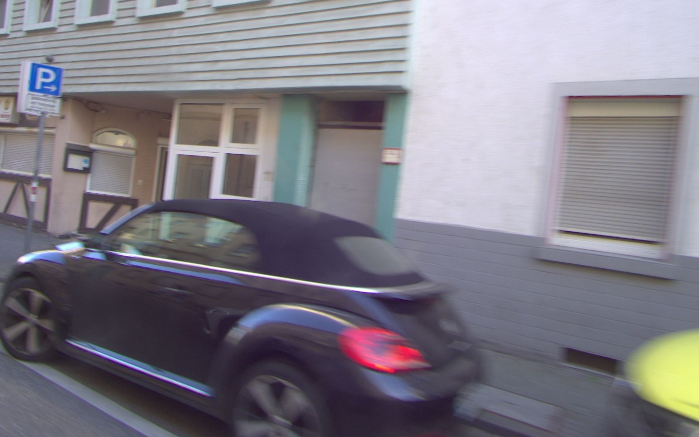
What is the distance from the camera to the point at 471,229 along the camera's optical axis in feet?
17.6

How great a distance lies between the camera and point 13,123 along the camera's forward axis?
34.5 feet

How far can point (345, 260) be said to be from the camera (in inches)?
110

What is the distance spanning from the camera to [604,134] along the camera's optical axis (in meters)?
4.81

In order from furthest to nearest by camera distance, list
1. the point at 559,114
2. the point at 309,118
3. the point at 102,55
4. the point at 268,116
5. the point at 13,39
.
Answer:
the point at 13,39 > the point at 102,55 > the point at 268,116 > the point at 309,118 > the point at 559,114

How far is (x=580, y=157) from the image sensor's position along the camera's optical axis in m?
4.93

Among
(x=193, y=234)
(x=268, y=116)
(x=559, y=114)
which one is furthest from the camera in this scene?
(x=268, y=116)

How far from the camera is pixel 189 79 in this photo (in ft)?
24.8

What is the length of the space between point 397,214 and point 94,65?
22.6 feet

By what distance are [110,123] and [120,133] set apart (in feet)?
0.91

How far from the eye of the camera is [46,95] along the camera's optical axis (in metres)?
6.55

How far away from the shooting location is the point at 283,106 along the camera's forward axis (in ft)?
22.5

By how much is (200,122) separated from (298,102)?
17.8m

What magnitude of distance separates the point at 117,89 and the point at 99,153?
232cm

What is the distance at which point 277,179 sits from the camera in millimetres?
6870

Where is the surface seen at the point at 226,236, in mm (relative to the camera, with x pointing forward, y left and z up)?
(3070, 829, -115)

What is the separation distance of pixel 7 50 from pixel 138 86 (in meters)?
4.81

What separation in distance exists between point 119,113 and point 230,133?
13.2 ft

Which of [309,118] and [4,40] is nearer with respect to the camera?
[309,118]

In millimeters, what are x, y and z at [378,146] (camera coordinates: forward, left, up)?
(6360, -420, 987)

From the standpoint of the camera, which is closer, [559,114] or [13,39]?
[559,114]

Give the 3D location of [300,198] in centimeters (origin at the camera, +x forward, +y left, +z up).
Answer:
(680, 74, 29)
